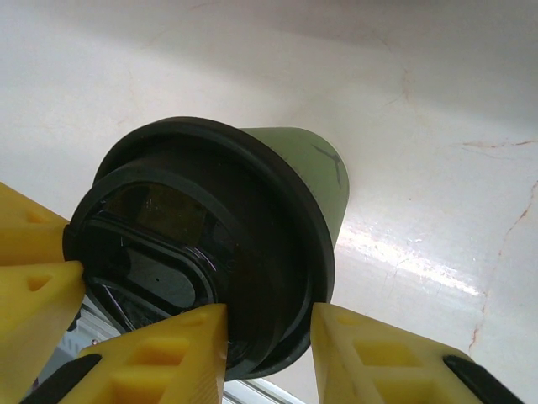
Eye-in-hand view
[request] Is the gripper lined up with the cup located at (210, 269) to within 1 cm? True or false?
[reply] False.
